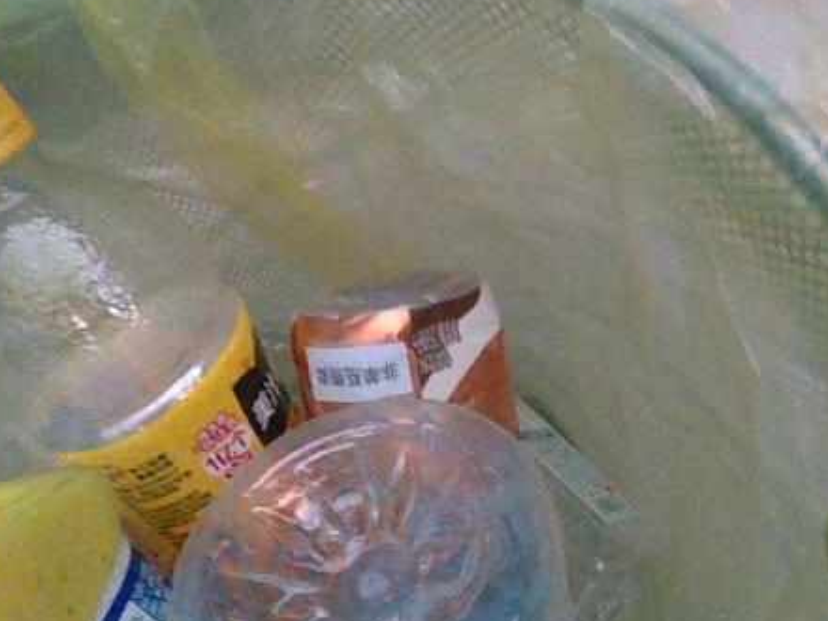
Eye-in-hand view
Toward the bin seen at (381, 53), the bottle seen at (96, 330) must move in the image in this vertical direction: up.
Measured against the bin seen at (381, 53), the bottle falls to the left in the image.
